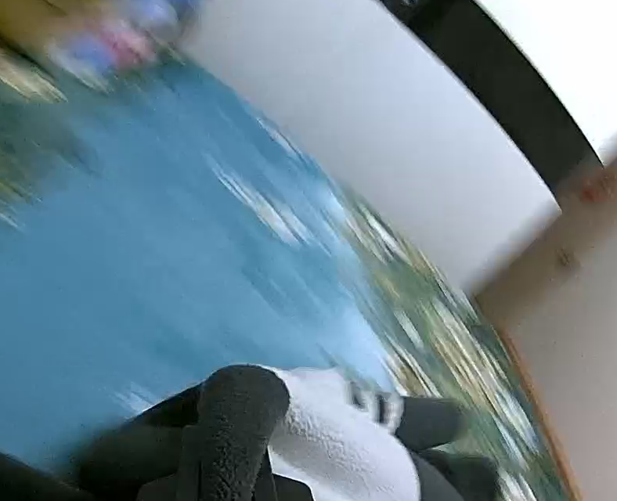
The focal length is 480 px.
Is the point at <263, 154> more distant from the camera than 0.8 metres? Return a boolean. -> True
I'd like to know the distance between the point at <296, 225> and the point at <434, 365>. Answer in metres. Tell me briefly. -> The distance is about 0.391 metres.
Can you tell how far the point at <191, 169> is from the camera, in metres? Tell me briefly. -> The camera is 0.766 metres from the point at <191, 169>.
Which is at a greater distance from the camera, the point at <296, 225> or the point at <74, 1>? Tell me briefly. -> The point at <296, 225> sits farther back.
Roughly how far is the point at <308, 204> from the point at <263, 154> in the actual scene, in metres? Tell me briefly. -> Best guess: 0.171 metres.
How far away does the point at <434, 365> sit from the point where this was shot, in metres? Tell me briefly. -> 0.929 metres or so.
